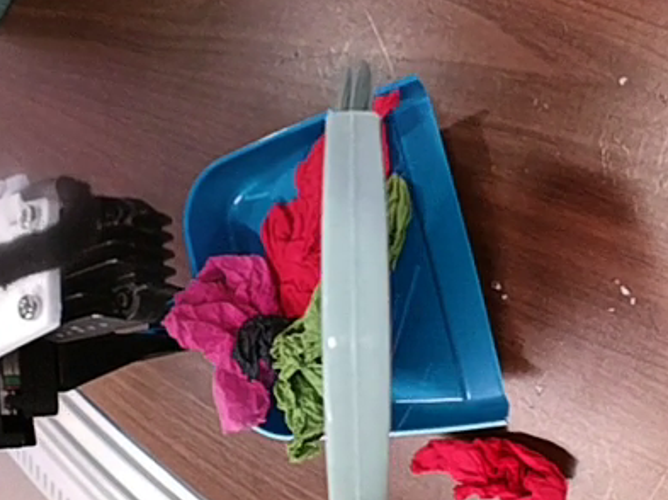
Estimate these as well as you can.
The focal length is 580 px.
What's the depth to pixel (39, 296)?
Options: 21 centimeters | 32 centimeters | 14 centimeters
14 centimeters

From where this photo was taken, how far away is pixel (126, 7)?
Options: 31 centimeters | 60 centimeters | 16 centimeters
31 centimeters

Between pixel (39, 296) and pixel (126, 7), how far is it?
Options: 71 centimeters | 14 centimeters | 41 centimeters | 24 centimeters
24 centimeters

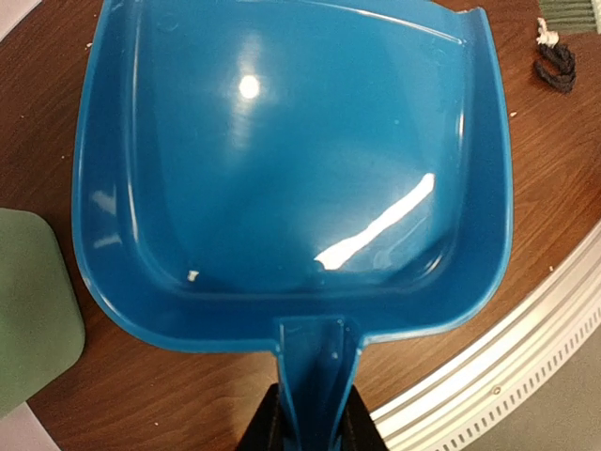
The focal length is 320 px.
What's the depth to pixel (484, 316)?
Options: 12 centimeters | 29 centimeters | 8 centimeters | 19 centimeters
29 centimeters

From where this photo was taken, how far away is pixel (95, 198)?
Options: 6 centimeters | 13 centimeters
6 centimeters

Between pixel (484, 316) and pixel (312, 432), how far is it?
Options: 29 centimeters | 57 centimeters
29 centimeters

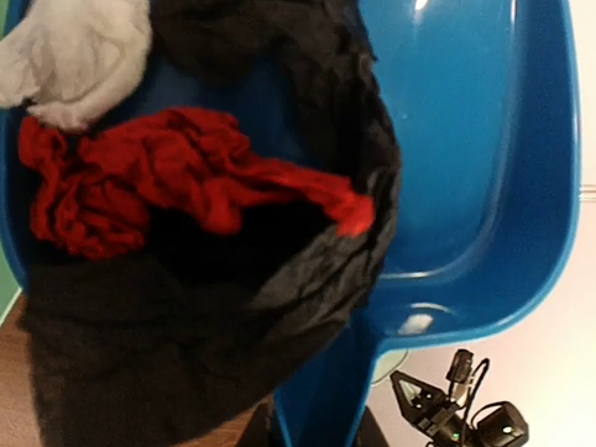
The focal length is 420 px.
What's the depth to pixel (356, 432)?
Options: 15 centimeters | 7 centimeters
7 centimeters

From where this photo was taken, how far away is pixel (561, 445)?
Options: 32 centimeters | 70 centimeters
70 centimeters

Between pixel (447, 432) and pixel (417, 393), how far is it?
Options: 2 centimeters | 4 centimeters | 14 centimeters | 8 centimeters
8 centimeters

